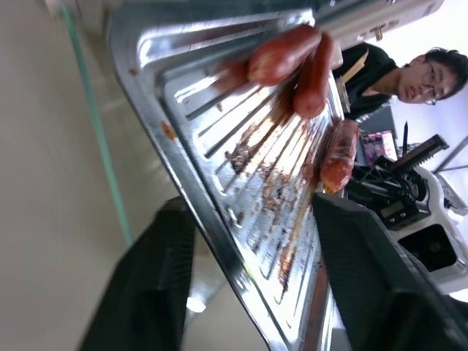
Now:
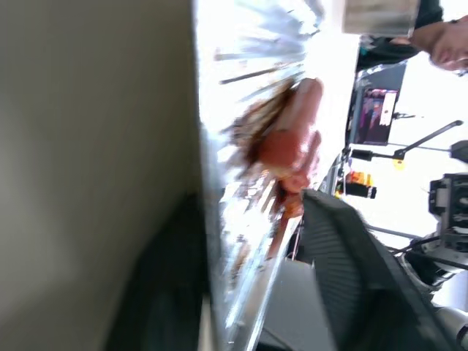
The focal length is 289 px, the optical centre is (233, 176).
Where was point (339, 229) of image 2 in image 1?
on the gripper
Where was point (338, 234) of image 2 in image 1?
on the gripper
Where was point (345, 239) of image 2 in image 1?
on the gripper
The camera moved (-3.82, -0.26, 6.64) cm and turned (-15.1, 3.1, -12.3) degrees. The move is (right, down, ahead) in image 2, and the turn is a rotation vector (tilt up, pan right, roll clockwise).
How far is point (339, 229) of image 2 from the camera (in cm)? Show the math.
Same point in image 1: it moves with the camera, so can't triangulate
Estimated depth ~ 7.2 cm
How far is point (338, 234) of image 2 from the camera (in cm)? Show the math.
Same point in image 1: it moves with the camera, so can't triangulate
Estimated depth ~ 7.1 cm
